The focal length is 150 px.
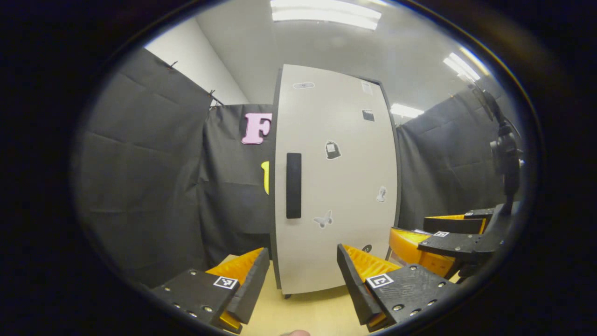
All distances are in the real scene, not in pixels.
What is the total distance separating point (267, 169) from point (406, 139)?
142.8 cm

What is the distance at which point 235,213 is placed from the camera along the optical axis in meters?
0.893

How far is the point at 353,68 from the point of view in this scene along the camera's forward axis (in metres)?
1.676

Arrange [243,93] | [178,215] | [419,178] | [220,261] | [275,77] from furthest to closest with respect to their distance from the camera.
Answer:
[243,93] > [275,77] > [419,178] > [220,261] > [178,215]

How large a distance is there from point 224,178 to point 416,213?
60.61 inches

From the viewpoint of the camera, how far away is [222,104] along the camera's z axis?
4.022 ft

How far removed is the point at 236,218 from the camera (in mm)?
886

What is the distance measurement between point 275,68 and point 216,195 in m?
2.170

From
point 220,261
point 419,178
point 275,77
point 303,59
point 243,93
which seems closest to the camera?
point 220,261

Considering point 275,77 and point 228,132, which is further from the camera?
point 275,77

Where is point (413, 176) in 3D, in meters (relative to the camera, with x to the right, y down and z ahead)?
(1.047, 0.067, 1.064)

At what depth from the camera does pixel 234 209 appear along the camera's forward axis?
2.943 feet

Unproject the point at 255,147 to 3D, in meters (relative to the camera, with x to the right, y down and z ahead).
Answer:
(-0.312, -0.188, 1.057)

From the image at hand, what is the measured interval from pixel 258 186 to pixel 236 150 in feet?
1.133

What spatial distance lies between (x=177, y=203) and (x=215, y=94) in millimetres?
1222

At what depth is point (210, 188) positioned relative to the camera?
89.7 cm

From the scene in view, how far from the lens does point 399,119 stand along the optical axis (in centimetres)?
151.1

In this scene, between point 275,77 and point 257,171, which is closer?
point 257,171

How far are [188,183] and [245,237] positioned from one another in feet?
1.860

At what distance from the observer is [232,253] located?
2.743 feet

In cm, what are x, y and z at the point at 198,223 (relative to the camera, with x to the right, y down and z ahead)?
(-68.2, 41.6, 79.2)

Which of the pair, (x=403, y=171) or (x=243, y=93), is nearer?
(x=403, y=171)

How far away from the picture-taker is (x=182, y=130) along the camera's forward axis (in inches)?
30.33
